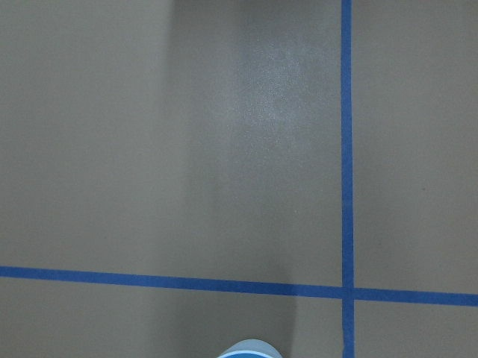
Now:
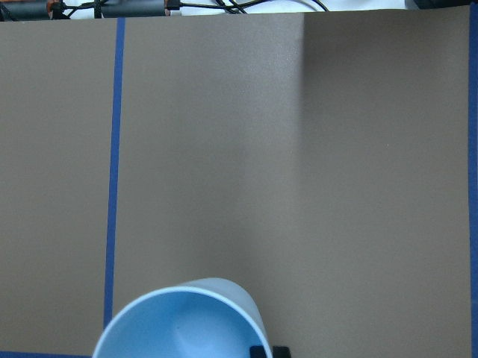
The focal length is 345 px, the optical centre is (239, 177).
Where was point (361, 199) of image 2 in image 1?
[226, 92]
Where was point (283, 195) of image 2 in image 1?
[145, 88]
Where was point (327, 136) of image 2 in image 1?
[195, 31]
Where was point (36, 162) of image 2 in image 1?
out of view
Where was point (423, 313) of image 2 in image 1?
[288, 215]
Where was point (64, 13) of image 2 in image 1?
out of view
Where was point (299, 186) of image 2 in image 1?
[163, 80]
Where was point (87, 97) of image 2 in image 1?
out of view
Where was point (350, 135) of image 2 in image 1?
[219, 29]
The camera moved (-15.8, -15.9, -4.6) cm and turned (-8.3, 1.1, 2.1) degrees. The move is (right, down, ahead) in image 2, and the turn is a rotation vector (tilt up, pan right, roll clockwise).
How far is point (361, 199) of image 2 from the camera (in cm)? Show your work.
In image 1: (226, 92)
Lens distortion: small
With the camera's turn undone = (226, 92) rotated by (8.3, -1.1, -2.1) degrees = (214, 37)
Parallax in y = 37 - 199 = -162 px
Pixels from centre = 37 - 177 = -140 px
Depth = (focal length * move down - pixels from centre * move ahead) / parallax = (345 * (-15.9) - (-140) * (-4.6)) / (-162) = (-5485.5 - 644) / (-162) = -6129.5 / (-162) = 37.8 cm
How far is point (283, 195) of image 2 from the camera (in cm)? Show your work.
In image 1: (145, 88)
Lens distortion: small
With the camera's turn undone = (145, 88) rotated by (8.3, -1.1, -2.1) degrees = (129, 35)
Parallax in y = 35 - 195 = -160 px
Pixels from centre = 35 - 177 = -142 px
Depth = (focal length * move down - pixels from centre * move ahead) / parallax = (345 * (-15.9) - (-142) * (-4.6)) / (-160) = (-5485.5 - 653.2) / (-160) = -6138.7 / (-160) = 38.4 cm
